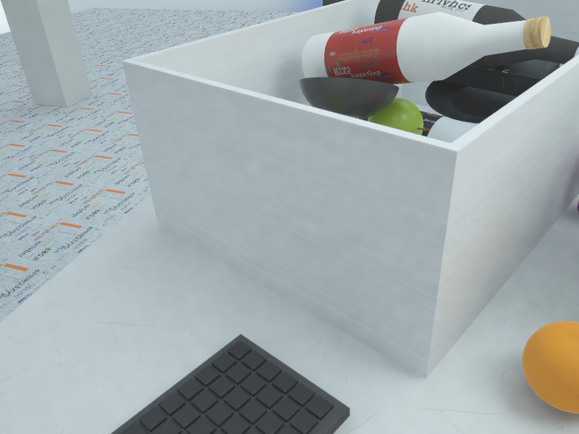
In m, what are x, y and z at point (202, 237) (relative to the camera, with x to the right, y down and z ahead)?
(-0.105, 0.025, 0.617)

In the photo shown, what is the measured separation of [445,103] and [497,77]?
0.260 feet

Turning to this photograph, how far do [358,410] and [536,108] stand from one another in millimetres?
295

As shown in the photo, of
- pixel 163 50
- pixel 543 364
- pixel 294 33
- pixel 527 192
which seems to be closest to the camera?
pixel 543 364

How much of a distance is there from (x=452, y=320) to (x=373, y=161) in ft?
0.56

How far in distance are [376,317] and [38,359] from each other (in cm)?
32.5

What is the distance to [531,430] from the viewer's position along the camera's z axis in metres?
0.40

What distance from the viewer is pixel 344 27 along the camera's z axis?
82.7cm

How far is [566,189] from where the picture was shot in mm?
631

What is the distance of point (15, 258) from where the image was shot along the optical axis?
1.73 meters

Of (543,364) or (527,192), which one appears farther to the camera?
(527,192)

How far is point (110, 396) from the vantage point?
0.45 metres

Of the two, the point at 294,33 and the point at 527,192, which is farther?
the point at 294,33

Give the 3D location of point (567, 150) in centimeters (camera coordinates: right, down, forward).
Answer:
(30.9, -7.4, 56.8)

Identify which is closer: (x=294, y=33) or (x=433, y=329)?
(x=433, y=329)

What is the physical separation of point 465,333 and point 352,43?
1.217 feet

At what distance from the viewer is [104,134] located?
2.63m

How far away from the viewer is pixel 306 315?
52.6 centimetres

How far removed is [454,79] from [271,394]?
1.879 feet

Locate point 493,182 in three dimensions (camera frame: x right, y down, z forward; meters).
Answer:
(0.163, -0.028, 0.410)

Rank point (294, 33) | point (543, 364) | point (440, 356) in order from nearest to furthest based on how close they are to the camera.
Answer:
point (543, 364)
point (440, 356)
point (294, 33)

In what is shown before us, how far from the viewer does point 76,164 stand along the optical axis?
2332 mm

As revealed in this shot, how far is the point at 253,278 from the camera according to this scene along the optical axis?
57.6 cm
